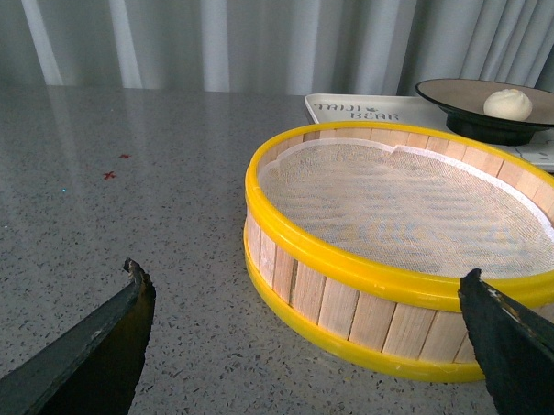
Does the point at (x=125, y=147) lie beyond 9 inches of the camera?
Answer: Yep.
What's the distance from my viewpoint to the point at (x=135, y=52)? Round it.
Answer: I'd estimate 25 inches.
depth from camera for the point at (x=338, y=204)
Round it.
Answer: Approximately 11 inches.
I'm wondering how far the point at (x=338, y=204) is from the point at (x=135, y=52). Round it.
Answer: About 21 inches, straight-line.
